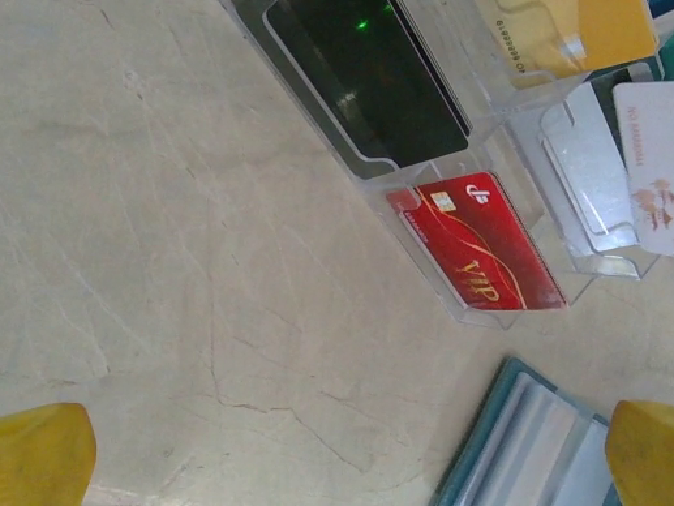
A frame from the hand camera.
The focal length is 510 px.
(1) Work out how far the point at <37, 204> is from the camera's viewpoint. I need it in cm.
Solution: About 17.2 centimetres.
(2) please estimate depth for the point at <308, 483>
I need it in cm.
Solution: The point at <308, 483> sits about 24.8 centimetres away.
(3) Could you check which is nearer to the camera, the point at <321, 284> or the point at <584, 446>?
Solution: Should be the point at <321, 284>.
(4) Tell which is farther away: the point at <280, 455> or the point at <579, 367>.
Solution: The point at <579, 367> is further away.
